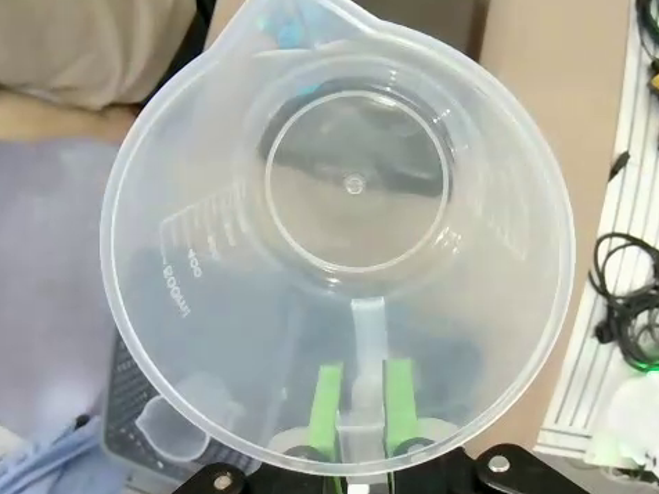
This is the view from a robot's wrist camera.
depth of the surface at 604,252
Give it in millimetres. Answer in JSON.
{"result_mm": 751}
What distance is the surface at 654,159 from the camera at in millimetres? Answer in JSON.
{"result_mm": 730}
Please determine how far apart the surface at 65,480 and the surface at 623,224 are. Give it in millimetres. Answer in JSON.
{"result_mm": 1656}
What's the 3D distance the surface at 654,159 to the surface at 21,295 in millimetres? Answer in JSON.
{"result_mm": 2163}
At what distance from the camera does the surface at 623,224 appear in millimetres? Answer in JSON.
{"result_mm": 749}
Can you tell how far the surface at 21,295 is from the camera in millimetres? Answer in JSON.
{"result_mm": 1817}
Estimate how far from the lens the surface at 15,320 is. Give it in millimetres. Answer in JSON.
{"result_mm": 1831}
